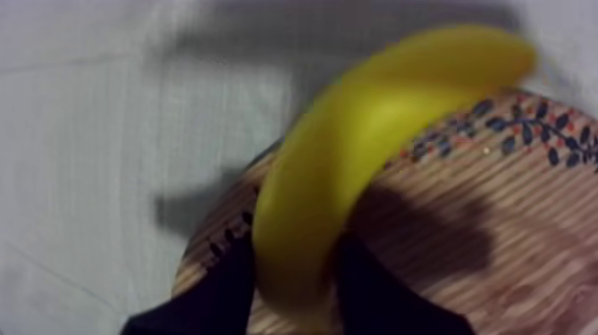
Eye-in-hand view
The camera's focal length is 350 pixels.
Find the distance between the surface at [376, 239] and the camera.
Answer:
5.6in
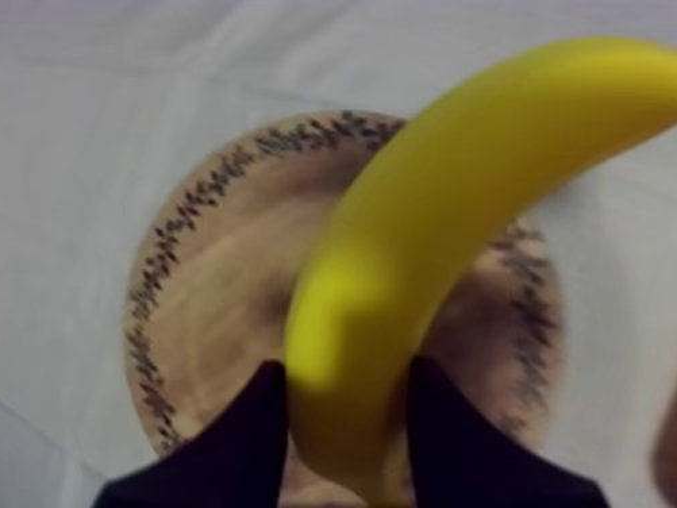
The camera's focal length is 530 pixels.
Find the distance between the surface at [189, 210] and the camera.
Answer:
14.5in
